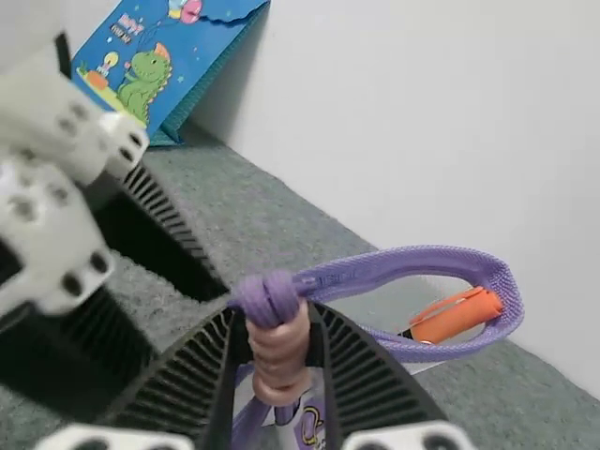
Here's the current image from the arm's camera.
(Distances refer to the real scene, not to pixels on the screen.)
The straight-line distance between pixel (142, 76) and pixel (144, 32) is 6.9 centimeters.
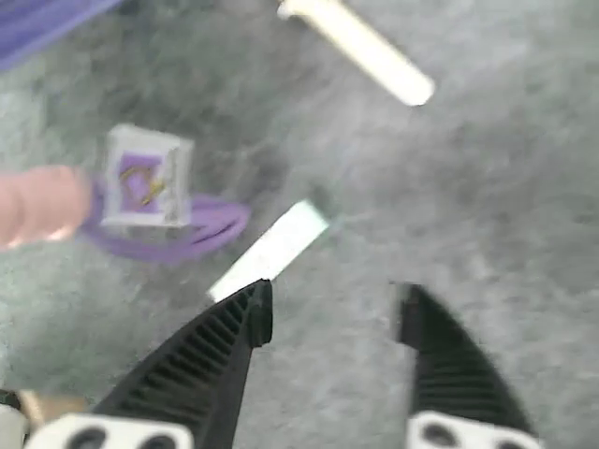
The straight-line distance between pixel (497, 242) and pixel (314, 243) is 7.8 centimeters.
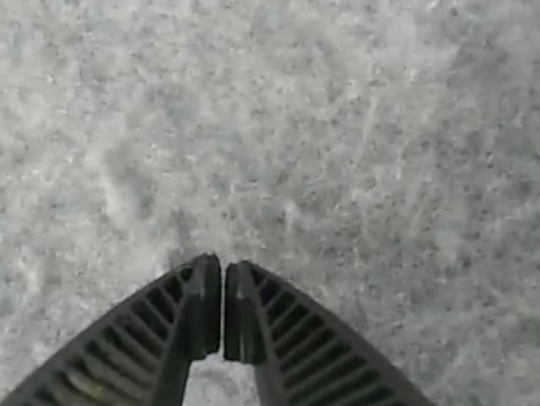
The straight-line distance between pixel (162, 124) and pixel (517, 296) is 8.4 centimeters.
